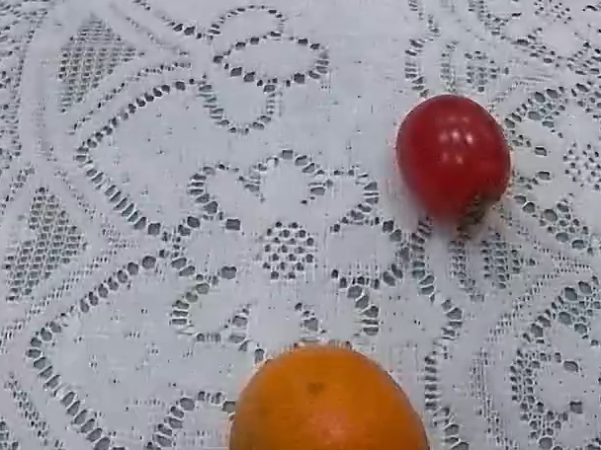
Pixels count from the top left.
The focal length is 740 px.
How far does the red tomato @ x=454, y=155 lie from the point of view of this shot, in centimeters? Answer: 18.8 centimeters
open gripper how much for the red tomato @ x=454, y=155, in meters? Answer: 0.030 meters
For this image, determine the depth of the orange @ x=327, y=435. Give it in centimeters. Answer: 13.2 centimeters
